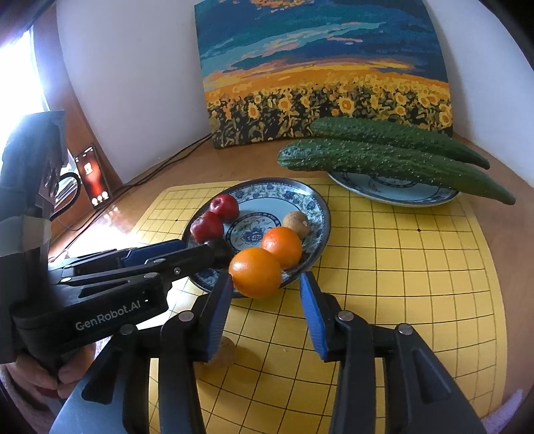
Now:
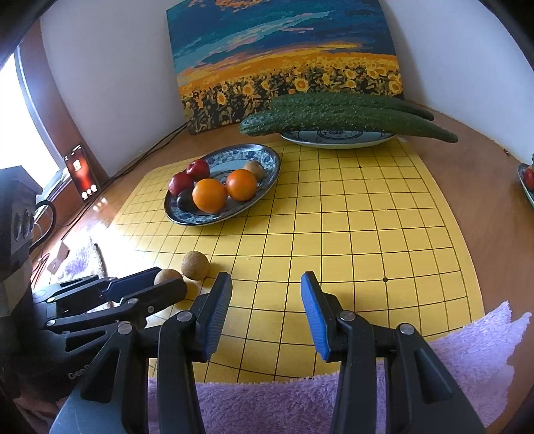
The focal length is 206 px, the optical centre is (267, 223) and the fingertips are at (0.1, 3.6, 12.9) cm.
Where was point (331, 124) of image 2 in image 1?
[393, 172]
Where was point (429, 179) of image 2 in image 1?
[485, 250]
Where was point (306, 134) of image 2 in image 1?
[358, 177]
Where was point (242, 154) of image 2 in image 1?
[279, 191]
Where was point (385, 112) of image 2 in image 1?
[455, 165]
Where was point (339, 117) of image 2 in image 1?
[405, 165]
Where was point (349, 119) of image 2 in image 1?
[415, 169]
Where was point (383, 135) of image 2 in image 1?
[446, 191]
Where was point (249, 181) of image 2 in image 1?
[292, 245]
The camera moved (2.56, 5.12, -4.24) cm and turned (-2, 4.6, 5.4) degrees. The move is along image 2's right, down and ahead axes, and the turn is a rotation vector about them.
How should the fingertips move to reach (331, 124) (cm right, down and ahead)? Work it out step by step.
Same point in image 1: (393, 172)
Lens distortion: too large to triangulate
Estimated depth: about 20.9 cm
Right of the camera: about 7.3 cm
Down from the camera: about -11.5 cm
Offset = (right, down, depth) - fingertips = (7.3, -11.5, 20.9) - (0.1, 3.6, 12.9) = (7.2, -15.1, 8.0) cm
If I closed now, would that point be between the fingertips? no
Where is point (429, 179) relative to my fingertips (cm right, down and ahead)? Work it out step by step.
Same point in image 1: (485, 250)
Lens distortion: too large to triangulate
Estimated depth: about 17.0 cm
Right of the camera: about 17.9 cm
Down from the camera: about -4.9 cm
Offset = (right, down, depth) - fingertips = (17.9, -4.9, 17.0) - (0.1, 3.6, 12.9) = (17.8, -8.5, 4.1) cm
If I closed now, would that point be between the fingertips? no
